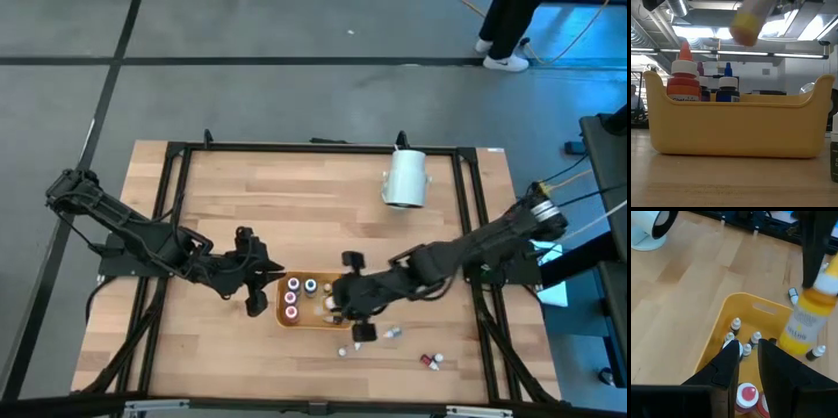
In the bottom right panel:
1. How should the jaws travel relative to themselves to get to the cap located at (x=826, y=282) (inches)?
right by 3.4 inches, then up by 1.0 inches, then forward by 3.2 inches
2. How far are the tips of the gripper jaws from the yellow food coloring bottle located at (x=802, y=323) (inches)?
4.8 inches
